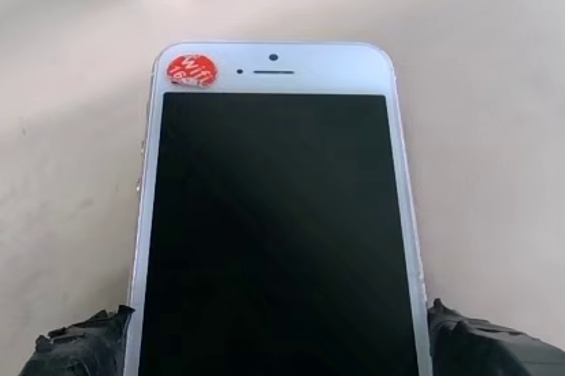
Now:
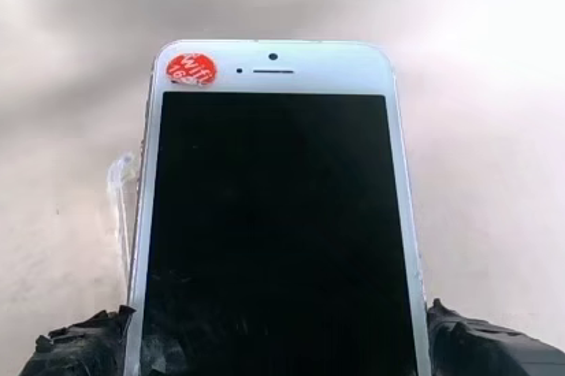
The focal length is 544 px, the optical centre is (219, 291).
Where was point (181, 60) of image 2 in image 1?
moved
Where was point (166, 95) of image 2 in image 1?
moved
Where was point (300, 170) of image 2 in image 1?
moved
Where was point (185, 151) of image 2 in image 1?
moved
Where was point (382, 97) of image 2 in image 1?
moved
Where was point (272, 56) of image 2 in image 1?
moved
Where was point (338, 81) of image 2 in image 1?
moved
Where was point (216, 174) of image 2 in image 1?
moved
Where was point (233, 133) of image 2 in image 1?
moved
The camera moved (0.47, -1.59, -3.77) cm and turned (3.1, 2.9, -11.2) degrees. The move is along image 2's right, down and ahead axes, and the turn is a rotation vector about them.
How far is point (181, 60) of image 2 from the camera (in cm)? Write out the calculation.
In image 1: it moved, so can't triangulate
Depth by eye ~ 12.2 cm
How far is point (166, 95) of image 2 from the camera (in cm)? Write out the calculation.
In image 1: it moved, so can't triangulate
Depth by eye ~ 11.9 cm
